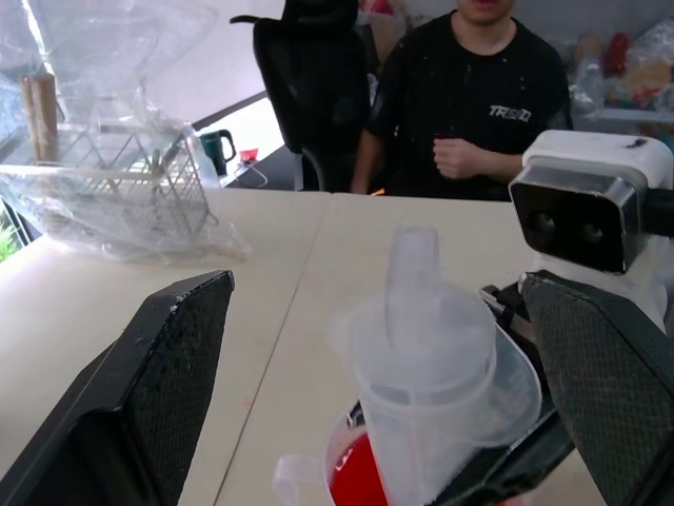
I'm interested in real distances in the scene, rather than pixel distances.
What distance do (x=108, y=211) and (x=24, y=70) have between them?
0.464 ft

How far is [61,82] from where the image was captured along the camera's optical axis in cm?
36.9

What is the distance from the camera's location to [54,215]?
467mm

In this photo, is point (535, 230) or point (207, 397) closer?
point (207, 397)

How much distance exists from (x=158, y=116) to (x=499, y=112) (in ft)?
2.59

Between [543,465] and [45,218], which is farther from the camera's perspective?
[45,218]

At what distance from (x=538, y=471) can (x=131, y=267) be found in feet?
1.66

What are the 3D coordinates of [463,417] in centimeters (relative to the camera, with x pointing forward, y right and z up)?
(10.9, 3.3, -4.3)

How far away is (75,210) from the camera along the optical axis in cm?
43.3

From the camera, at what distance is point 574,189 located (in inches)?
5.31

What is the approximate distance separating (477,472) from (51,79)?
44.3cm

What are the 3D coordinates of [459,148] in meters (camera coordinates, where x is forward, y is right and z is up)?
(0.907, 0.267, 0.233)

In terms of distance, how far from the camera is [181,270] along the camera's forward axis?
506mm

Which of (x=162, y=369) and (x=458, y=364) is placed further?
(x=458, y=364)

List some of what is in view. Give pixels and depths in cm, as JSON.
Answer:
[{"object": "black shirt", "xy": [474, 96], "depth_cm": 95.0}]

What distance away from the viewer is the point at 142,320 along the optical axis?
0.07 m

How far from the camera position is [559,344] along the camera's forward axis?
0.09m

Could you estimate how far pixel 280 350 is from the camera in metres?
0.38
